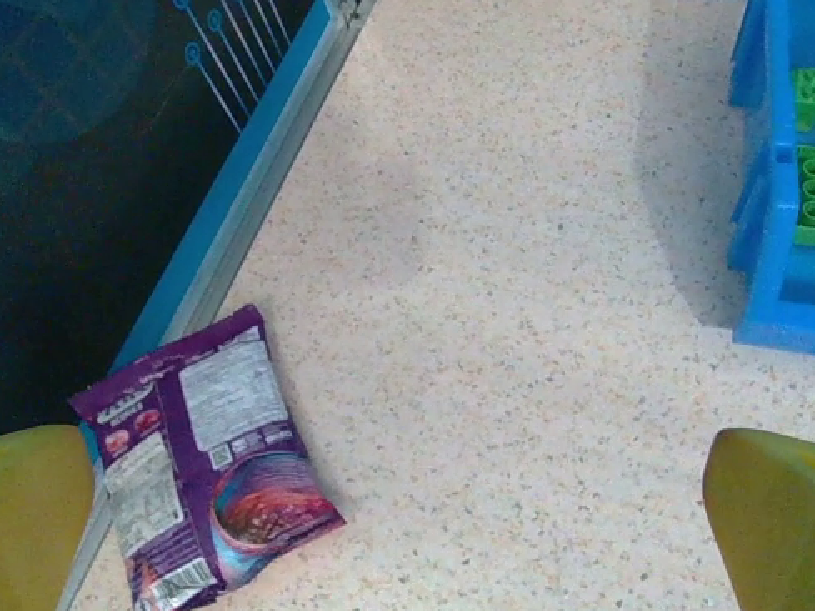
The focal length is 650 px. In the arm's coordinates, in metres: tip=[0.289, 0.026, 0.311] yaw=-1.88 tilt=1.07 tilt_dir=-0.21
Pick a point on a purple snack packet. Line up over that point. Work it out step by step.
Purple snack packet: pixel (210, 468)
Spot straight below the gripper: (496, 605)
Offset right in the image ≈ -0.159 m
Offset up in the image ≈ 0.068 m
Image right, in the arm's axes = (cos(yaw), sin(yaw)) = (cos(-1.88), sin(-1.88)) = (-0.304, -0.953)
Image up, in the arm's axes = (-sin(yaw), cos(yaw)) = (0.953, -0.304)
Move = offset right * image right + offset up * image up = -0.159 * (-0.304, -0.953) + 0.068 * (0.953, -0.304) = (0.113, 0.131) m
New position = tip + move = (0.289, 0.026) + (0.113, 0.131) = (0.402, 0.157) m
Length of the move = sqrt(0.113^2 + 0.131^2) = 0.173 m
Lined up already (within 0.02 m)? 0.173 >= 0.02, so no
